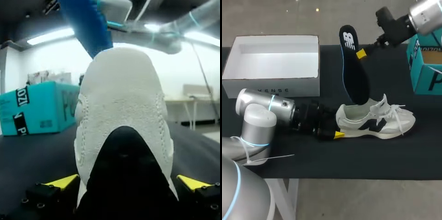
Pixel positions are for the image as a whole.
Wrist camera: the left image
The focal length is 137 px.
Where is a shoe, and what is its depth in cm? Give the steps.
Position in the image: (122, 92)
Edge pixels: (77, 126), (165, 120)
Size in the image = √((165 - 77)² + (126 - 120)²) = 88 px
Physical size ≈ 6.6 cm
Depth = focal length · physical size / size in the image = 137 · 6.6 / 88 = 10.3 cm
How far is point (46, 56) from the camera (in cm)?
264.7
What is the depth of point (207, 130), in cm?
296.9
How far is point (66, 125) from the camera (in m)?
0.428
